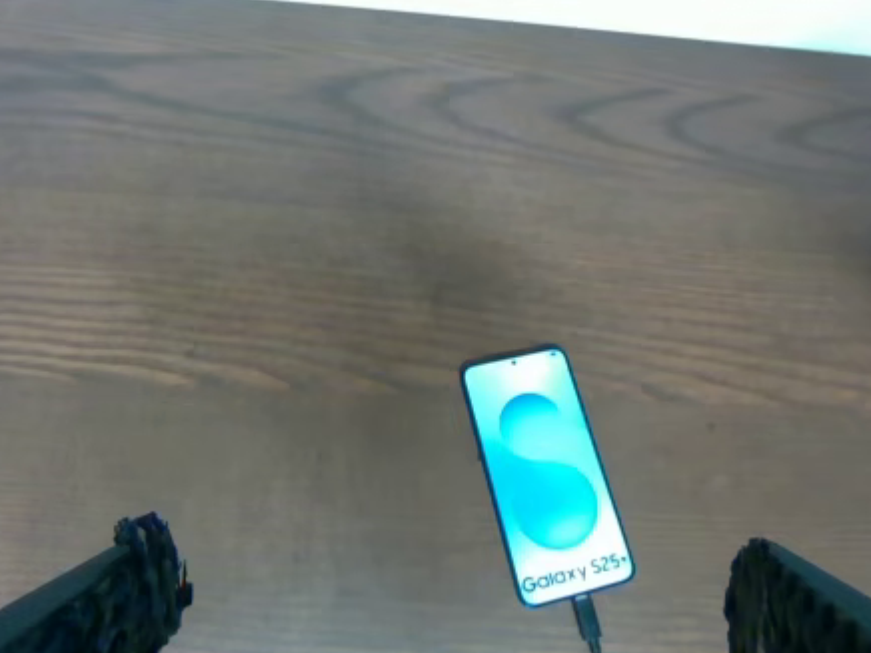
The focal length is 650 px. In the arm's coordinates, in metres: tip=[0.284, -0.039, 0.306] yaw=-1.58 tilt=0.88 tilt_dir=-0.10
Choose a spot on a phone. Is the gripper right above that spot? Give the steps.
Phone: at (566, 548)
Going straight down, the gripper lands at: (388, 620)
Gap right in the image ≈ 0.108 m
Gap up in the image ≈ 0.043 m
Image right, in the arm's axes = (cos(yaw), sin(yaw)) = (cos(-1.58), sin(-1.58)) = (-0.009, -1.000)
Image up, in the arm's axes = (-sin(yaw), cos(yaw)) = (1.000, -0.009)
Move = gap right × image right + gap up × image up = 0.108 × (-0.009, -1.000) + 0.043 × (1.000, -0.009) = (0.042, -0.108) m
New position = tip + move = (0.284, -0.039) + (0.042, -0.108) = (0.326, -0.147) m
Length of the move = √(0.042² + (-0.108)²) = 0.116 m
Lined up (within 0.02 m)? 0.116 ≥ 0.02, so no
